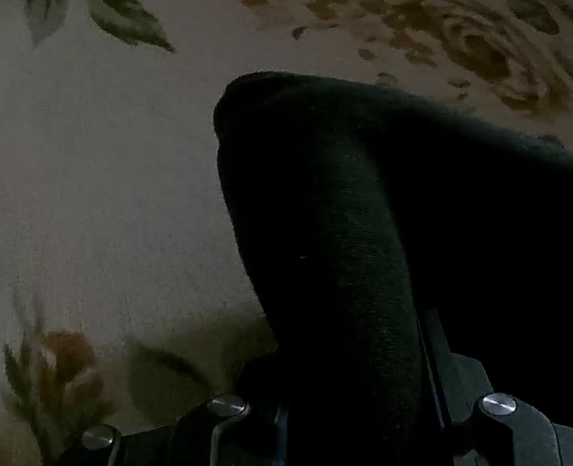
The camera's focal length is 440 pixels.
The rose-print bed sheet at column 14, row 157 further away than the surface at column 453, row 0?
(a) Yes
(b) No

(b) No

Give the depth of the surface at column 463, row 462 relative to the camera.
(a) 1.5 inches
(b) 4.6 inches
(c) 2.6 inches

(c) 2.6 inches

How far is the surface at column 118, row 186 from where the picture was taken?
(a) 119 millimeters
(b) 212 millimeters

(b) 212 millimeters

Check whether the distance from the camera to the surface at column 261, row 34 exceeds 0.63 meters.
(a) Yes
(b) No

(b) No

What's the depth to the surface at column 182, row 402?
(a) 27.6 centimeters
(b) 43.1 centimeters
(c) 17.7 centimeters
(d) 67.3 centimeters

(c) 17.7 centimeters

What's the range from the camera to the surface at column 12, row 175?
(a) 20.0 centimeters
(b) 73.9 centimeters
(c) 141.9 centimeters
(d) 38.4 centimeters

(a) 20.0 centimeters

